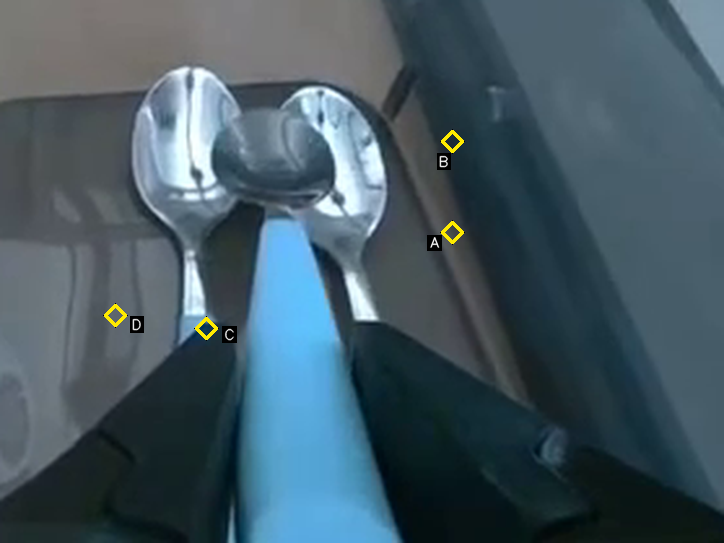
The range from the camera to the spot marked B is 23 cm.
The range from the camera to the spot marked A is 22 cm.
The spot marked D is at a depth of 18 cm.
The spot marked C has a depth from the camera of 10 cm.
